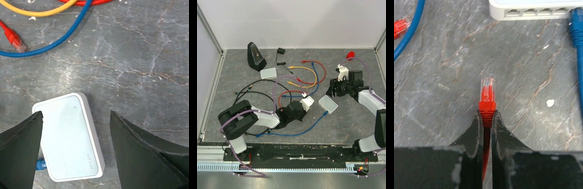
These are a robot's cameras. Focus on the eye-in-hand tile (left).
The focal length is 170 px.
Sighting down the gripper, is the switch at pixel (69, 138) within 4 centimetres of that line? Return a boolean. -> false
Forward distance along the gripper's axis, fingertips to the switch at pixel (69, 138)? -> roughly 0.008 metres
